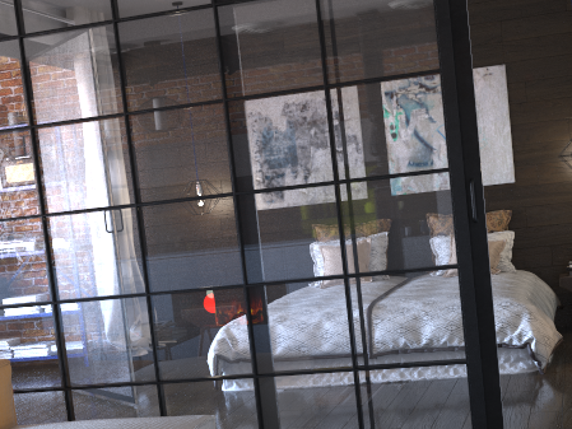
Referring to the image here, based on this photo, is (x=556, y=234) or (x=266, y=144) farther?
(x=556, y=234)

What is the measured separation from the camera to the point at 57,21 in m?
4.76

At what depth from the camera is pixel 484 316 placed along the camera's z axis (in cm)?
441

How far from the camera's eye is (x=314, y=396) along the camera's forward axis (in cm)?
456

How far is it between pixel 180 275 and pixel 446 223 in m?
1.12

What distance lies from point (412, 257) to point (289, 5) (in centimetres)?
110

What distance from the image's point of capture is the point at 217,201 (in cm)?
462

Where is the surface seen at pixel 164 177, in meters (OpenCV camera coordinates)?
(-0.50, -0.15, 4.67)

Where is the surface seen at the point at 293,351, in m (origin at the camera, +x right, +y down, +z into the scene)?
(0.03, 0.56, 4.57)

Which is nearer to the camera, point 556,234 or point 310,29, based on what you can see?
point 310,29

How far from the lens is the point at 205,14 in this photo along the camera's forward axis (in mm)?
4609

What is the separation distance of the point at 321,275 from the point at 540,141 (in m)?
4.32

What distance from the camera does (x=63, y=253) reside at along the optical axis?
4.80m

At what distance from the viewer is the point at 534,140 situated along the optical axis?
843 cm

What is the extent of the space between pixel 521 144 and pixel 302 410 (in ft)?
14.5

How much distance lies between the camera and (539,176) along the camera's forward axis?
8.43 metres

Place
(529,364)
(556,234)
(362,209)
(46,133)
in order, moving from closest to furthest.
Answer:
1. (362,209)
2. (46,133)
3. (529,364)
4. (556,234)

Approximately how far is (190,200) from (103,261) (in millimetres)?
468

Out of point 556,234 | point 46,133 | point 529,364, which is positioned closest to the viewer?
point 46,133

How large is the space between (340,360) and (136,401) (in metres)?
0.91

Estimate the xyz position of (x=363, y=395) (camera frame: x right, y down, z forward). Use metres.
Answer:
(0.31, 0.73, 4.51)

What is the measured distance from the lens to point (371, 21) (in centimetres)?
445
